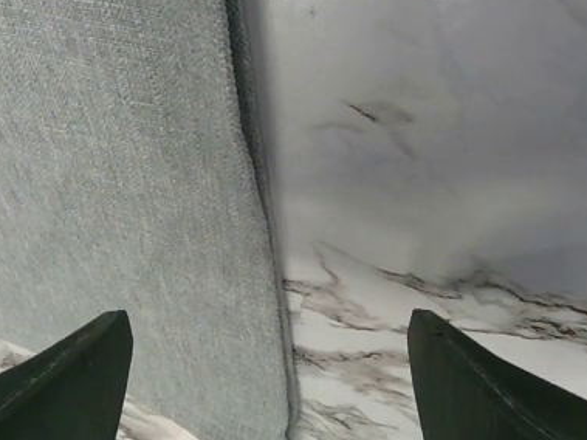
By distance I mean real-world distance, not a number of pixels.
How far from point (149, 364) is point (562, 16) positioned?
0.222m

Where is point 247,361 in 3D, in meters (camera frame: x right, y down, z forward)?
(-0.017, 0.053, 0.227)

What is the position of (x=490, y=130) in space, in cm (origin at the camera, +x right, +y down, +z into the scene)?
(3.9, -1.7, 12.1)

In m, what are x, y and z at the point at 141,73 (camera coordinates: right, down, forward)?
(-0.037, -0.036, 0.150)

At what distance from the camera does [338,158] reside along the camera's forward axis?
0.464 feet

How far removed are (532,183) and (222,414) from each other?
0.192 meters

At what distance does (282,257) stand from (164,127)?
49mm

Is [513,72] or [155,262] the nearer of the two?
[513,72]

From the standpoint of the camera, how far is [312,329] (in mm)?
194

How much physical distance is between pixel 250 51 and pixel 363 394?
0.415ft

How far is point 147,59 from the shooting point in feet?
0.479

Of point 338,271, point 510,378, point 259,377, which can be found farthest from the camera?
point 259,377

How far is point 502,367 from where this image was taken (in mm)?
103

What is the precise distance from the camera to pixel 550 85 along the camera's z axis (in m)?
0.110

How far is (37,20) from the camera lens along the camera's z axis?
15.3 cm

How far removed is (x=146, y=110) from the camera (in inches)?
6.21

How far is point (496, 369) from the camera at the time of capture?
10.2 centimetres

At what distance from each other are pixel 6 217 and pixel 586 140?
7.92 inches

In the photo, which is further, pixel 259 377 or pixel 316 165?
pixel 259 377

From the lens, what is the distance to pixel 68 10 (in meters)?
0.146

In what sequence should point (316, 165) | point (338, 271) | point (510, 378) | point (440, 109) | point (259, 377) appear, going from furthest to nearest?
point (259, 377)
point (338, 271)
point (316, 165)
point (440, 109)
point (510, 378)

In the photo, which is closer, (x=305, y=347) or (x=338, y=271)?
(x=338, y=271)

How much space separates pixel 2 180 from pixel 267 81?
12.5cm
